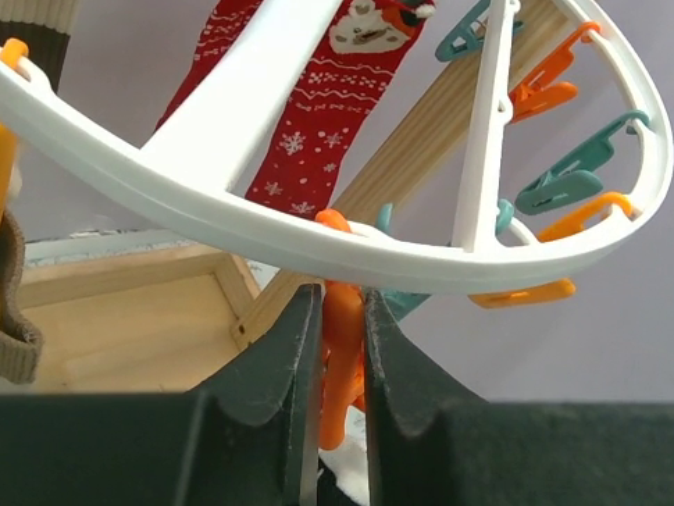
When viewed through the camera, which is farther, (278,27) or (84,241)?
(84,241)

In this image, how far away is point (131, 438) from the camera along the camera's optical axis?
33 millimetres

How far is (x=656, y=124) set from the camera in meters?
0.243

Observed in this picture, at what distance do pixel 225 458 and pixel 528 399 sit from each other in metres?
0.596

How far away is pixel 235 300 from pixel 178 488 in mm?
622

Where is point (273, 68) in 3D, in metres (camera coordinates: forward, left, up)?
(0.157, 0.019, 0.054)

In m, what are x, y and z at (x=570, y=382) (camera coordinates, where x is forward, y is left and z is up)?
(0.549, -0.236, -0.131)

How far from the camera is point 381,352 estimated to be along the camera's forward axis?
0.098m

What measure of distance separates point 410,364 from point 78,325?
531mm

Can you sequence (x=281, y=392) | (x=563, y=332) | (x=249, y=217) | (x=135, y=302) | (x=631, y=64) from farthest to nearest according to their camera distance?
(x=135, y=302)
(x=563, y=332)
(x=631, y=64)
(x=249, y=217)
(x=281, y=392)

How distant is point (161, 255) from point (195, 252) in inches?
1.58

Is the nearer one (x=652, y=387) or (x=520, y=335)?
(x=652, y=387)

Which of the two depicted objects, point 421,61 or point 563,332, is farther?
point 421,61

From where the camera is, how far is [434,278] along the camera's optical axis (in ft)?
0.400

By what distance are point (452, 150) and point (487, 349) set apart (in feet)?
0.935

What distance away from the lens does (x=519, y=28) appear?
1.052ft

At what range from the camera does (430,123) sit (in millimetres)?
404

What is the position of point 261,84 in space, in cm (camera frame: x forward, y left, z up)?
(15.3, 2.1, 4.8)

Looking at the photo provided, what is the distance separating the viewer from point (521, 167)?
21.91 inches

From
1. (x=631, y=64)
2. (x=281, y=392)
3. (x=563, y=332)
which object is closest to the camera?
(x=281, y=392)

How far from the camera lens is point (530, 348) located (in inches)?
22.64

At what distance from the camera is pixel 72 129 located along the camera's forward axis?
10.3 cm

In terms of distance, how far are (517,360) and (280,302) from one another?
0.861ft
